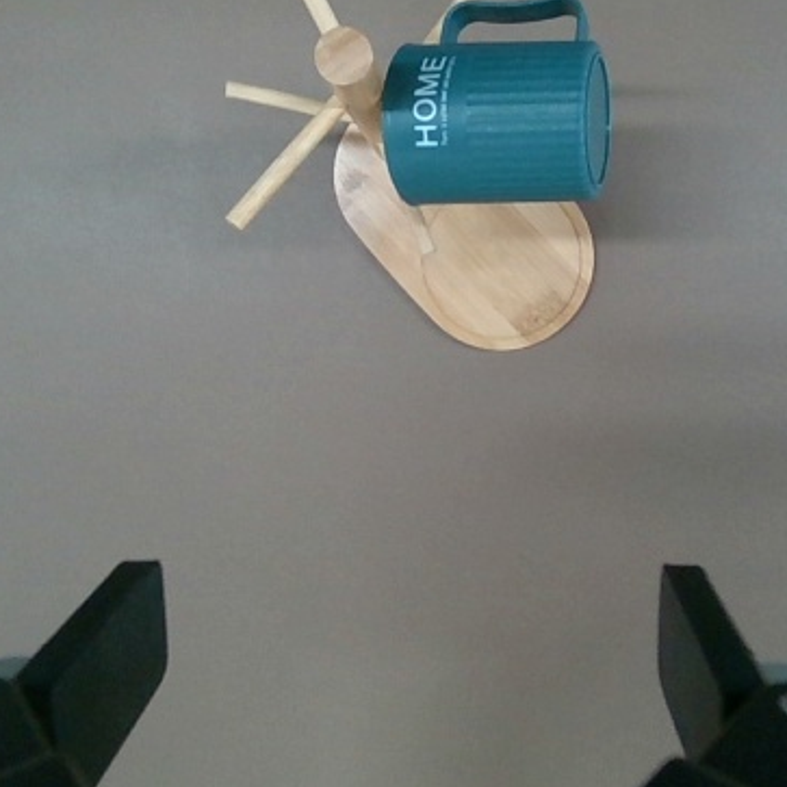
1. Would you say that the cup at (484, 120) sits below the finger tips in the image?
no
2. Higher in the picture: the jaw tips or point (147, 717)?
the jaw tips
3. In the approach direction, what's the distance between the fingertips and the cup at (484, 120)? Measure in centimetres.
23.4
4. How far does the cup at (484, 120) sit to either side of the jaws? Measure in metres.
right: 0.019
